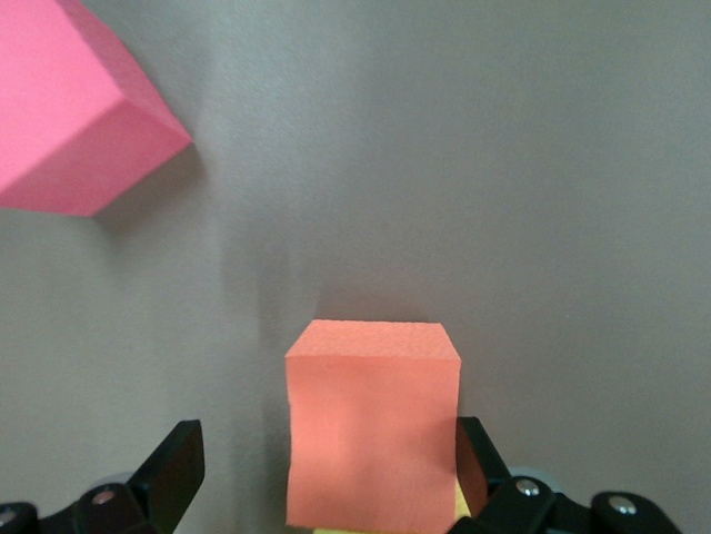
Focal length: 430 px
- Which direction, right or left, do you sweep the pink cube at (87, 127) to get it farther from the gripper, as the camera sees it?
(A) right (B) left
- (B) left
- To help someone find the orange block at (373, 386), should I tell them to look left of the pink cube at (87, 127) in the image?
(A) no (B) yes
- (A) no
